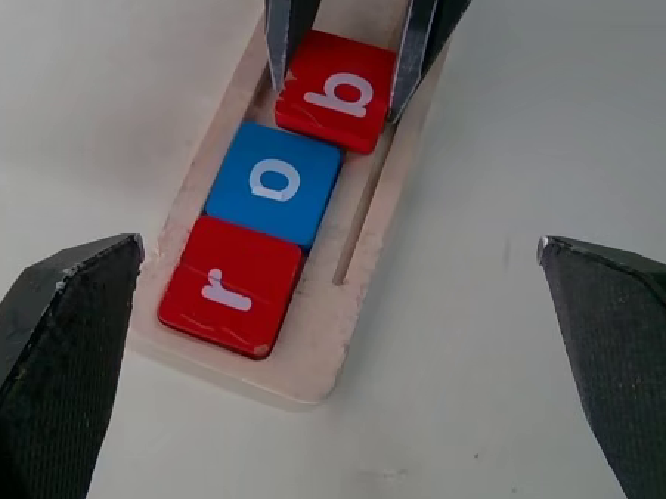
between the spot at (x=647, y=372) and the spot at (x=343, y=291) which is further from camera -> The spot at (x=343, y=291) is further.
Measure the spot at (x=491, y=453) to the spot at (x=313, y=403), straight line. -> Around 46 mm.
Let me know whether the spot at (x=313, y=403) is farther from the camera than 60 mm. -> Yes
Give me the range from the camera to the spot at (x=403, y=477). -> About 150 mm from the camera.
